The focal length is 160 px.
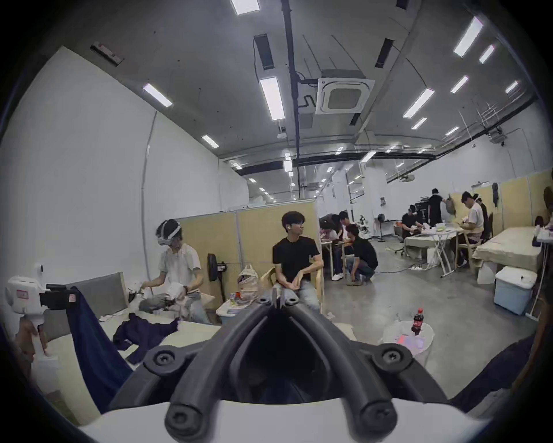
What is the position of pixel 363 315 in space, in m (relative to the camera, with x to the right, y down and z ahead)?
(1.016, 1.106, 1.548)

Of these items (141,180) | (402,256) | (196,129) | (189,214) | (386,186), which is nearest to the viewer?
(141,180)

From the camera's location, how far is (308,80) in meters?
2.098

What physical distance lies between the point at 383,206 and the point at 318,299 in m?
7.245

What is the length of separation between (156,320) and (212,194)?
117.74 inches

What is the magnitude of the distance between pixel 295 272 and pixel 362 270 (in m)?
1.550

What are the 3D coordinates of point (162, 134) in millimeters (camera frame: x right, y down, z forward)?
(-1767, -1353, 1902)

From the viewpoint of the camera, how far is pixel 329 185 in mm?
7273

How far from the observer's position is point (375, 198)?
6.716 m

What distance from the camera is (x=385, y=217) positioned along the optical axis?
6.578m

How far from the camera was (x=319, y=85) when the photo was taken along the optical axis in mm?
2065

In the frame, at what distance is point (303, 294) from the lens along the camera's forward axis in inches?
51.27

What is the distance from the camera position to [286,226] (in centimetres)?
160.9

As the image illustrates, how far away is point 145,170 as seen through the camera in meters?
1.634

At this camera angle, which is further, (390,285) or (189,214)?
(189,214)

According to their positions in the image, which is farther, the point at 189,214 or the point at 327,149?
the point at 327,149

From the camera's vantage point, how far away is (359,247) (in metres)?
2.478

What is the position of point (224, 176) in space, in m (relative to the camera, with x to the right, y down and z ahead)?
(-1.464, -1.257, 4.356)

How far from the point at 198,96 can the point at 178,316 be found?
5.556 meters

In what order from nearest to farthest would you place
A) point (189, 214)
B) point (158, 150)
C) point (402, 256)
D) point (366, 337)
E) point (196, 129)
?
point (366, 337), point (158, 150), point (189, 214), point (402, 256), point (196, 129)

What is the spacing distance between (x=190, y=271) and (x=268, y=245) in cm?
97.0

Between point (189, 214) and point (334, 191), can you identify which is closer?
point (189, 214)

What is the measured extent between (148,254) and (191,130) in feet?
19.117
